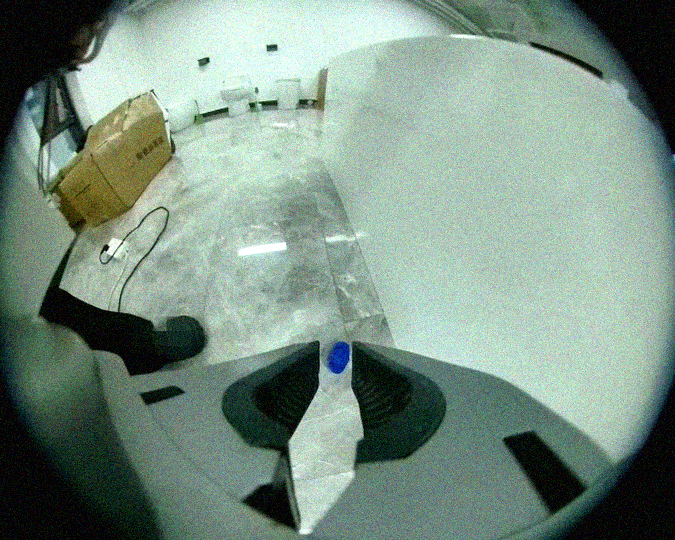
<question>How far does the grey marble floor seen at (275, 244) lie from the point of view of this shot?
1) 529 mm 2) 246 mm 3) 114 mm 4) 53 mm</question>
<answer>1</answer>
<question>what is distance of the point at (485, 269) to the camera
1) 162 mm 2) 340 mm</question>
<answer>1</answer>
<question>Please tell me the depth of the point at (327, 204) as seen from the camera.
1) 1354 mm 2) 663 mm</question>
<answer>2</answer>
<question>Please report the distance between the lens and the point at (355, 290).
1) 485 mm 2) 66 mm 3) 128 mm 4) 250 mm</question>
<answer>1</answer>
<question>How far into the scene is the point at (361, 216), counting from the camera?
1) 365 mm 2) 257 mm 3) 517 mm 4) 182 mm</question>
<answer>3</answer>
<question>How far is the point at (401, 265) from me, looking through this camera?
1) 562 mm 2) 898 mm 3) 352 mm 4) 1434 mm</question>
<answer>3</answer>
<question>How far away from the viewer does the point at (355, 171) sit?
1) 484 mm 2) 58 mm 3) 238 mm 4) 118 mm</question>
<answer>1</answer>
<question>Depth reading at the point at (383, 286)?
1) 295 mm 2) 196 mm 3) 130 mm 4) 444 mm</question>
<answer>4</answer>
